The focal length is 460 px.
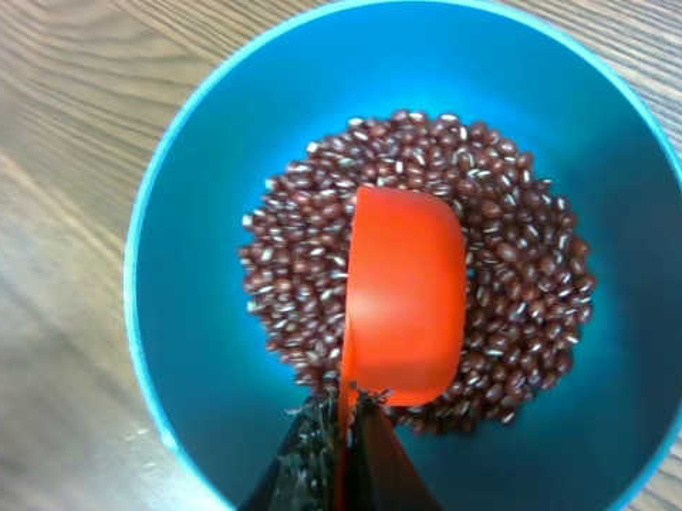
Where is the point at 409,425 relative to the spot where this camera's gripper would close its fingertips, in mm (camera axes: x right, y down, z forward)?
(25, 32, 84)

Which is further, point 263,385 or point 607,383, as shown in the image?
point 263,385

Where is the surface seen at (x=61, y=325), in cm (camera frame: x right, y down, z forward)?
(-17.6, 4.4, 29.4)

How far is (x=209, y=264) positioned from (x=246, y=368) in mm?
43

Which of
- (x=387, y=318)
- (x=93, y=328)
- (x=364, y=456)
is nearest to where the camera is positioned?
(x=364, y=456)

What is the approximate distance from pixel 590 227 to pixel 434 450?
0.10 meters

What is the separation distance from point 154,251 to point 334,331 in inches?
2.81

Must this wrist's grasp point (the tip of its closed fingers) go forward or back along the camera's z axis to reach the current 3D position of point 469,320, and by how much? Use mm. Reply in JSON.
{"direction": "forward", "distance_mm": 70}

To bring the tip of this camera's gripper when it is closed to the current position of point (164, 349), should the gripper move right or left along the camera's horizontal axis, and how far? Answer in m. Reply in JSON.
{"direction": "left", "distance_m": 0.063}

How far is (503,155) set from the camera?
166mm

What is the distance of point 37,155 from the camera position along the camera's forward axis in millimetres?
305

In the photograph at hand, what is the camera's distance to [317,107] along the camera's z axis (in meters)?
0.17

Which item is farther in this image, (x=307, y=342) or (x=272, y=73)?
(x=307, y=342)

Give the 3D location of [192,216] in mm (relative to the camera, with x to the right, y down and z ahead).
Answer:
(-54, -14, 170)

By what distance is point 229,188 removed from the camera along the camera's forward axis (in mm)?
179

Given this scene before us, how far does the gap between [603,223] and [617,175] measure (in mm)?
22

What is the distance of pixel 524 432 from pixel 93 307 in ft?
0.83

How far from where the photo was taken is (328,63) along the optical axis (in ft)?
0.50

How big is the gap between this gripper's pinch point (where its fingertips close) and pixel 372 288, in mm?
29

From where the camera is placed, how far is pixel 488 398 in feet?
0.54

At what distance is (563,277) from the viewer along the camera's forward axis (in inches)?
6.10

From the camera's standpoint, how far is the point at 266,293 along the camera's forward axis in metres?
0.19

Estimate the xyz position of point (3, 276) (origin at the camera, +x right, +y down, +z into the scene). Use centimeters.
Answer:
(-22.5, 1.4, 31.0)

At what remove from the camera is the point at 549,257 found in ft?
0.51

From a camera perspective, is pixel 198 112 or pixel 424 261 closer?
pixel 424 261

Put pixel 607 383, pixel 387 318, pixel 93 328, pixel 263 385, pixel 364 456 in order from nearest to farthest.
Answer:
1. pixel 364 456
2. pixel 387 318
3. pixel 607 383
4. pixel 263 385
5. pixel 93 328
